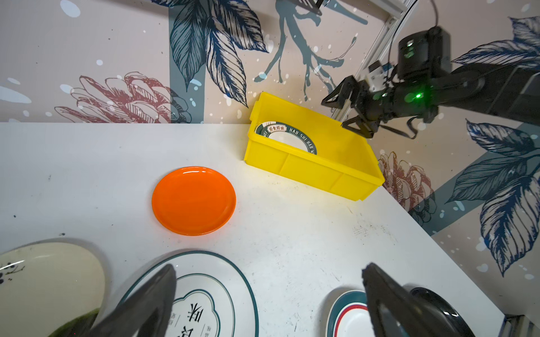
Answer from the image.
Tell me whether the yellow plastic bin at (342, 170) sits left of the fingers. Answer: no
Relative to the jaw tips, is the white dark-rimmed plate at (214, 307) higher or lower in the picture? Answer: lower
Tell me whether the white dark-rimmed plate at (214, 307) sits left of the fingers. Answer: yes
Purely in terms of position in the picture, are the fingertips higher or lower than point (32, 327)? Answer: higher
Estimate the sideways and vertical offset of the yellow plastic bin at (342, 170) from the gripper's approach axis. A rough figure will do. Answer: 0.18 metres to the right, 0.13 metres down
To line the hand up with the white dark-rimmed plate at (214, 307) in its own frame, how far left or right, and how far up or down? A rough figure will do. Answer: 0.08 metres to the left, 0.21 metres down
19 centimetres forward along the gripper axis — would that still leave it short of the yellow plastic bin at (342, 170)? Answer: yes
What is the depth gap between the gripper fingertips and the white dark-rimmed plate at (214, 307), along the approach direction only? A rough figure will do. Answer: 0.09 metres
